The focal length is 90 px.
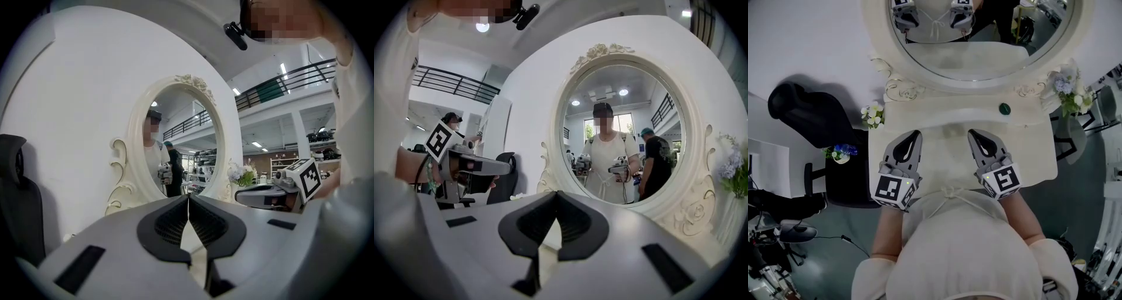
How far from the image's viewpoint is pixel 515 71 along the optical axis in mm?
1693

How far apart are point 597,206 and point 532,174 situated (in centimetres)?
59.8

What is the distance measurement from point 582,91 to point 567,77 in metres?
0.104

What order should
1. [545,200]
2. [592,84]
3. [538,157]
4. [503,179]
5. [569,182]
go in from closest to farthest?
[545,200] < [569,182] < [592,84] < [538,157] < [503,179]

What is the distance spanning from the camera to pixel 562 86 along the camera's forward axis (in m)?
0.382

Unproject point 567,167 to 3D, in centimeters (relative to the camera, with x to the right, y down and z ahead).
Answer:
(2.3, 6.9, 35.0)

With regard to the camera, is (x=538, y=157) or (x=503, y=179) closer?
(x=538, y=157)

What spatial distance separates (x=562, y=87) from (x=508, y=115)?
3.491 feet

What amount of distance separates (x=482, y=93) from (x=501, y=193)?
3.545 metres

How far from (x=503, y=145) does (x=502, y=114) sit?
1.346ft

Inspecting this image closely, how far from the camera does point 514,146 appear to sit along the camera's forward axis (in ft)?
2.805

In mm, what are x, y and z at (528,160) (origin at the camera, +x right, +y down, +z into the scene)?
(-240, 76, 660)

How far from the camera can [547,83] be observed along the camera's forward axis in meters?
0.646

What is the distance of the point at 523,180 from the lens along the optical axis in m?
0.672

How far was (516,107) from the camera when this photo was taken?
0.998 metres

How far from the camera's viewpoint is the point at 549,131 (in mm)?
399

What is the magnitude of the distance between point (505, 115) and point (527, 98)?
19.23 inches

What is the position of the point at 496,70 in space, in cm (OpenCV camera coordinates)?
(-253.5, -309.0, 241.4)

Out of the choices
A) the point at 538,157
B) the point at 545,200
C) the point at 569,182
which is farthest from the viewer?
the point at 538,157

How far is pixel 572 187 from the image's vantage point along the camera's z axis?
0.992ft

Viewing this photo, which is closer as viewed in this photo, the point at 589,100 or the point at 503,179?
the point at 589,100

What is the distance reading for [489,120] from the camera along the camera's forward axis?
2.991 feet

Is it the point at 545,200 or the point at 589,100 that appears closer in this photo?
the point at 545,200
